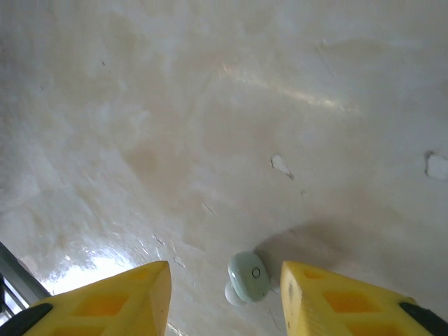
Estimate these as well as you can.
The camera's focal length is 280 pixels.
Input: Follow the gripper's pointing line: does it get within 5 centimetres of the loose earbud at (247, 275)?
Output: Yes
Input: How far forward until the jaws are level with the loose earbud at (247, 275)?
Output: Approximately 1.6 centimetres
